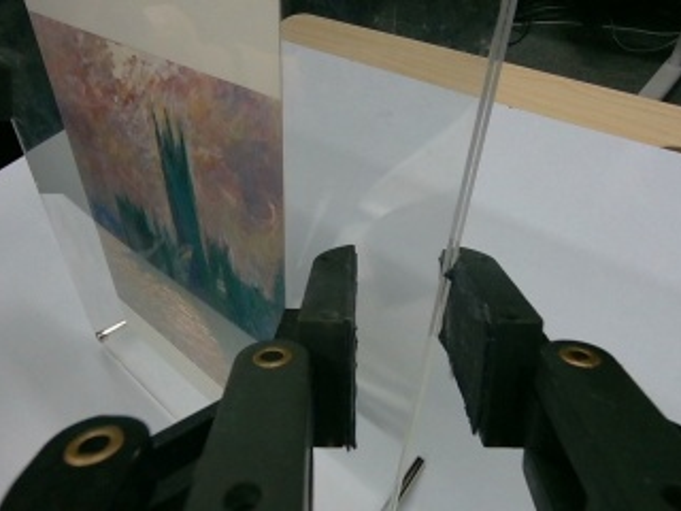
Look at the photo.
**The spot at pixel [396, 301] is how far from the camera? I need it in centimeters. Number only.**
9.6

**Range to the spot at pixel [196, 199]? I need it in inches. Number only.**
6.0

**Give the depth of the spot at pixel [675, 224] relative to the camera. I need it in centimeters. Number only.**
31.6

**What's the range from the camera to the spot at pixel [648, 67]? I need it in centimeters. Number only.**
144.8

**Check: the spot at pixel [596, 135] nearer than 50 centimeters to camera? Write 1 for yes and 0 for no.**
1

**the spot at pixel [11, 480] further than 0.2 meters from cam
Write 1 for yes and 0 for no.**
1

